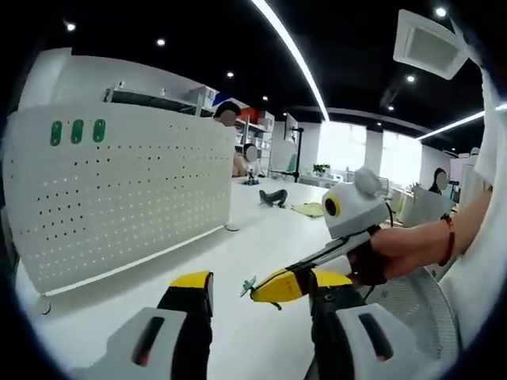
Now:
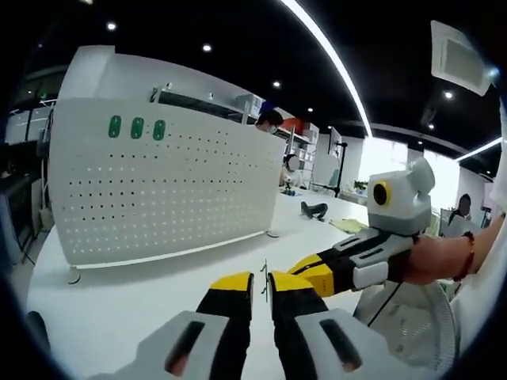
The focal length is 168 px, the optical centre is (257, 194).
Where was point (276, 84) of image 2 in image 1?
[230, 74]
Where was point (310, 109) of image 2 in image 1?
[264, 98]
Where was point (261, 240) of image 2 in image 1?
[220, 235]
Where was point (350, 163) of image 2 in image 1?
[307, 147]
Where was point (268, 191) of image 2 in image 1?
[222, 183]
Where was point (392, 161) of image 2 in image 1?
[351, 142]
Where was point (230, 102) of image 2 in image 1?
[182, 96]
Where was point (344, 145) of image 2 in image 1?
[300, 130]
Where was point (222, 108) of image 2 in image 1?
[175, 102]
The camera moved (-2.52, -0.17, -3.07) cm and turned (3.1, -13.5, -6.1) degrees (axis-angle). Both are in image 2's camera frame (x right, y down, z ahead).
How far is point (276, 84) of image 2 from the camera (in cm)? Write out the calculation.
In image 1: (230, 74)
Lens distortion: too large to triangulate
Estimated depth: about 326.1 cm
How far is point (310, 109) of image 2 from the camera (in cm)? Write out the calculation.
In image 1: (264, 98)
Lens distortion: too large to triangulate
Estimated depth: about 435.3 cm
